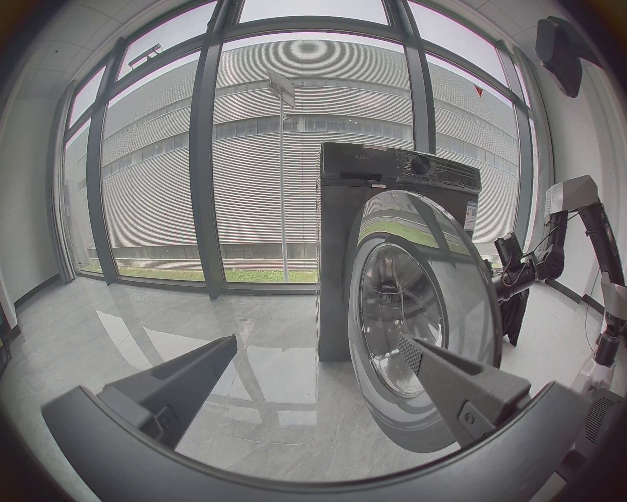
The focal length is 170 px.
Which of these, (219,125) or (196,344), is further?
(219,125)

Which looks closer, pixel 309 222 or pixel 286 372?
pixel 286 372

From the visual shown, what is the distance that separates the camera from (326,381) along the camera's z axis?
1.924 feet

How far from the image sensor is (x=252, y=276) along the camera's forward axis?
1263 mm

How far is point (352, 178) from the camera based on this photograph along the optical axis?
1.439ft

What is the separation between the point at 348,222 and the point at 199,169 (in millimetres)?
991

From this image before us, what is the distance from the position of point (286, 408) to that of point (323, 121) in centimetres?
147.5

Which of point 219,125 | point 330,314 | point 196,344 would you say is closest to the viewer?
point 330,314

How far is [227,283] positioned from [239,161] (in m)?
0.901

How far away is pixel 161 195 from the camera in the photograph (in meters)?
1.042

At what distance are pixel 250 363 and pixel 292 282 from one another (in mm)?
688

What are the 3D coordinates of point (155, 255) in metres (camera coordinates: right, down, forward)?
(-1.406, 0.042, 1.190)

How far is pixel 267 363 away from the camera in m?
0.668

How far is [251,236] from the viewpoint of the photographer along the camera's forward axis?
116.8cm

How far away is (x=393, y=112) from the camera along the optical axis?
2.985 ft

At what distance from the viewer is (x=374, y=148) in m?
0.414

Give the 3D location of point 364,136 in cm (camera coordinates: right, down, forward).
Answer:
(33.0, -74.8, 96.8)
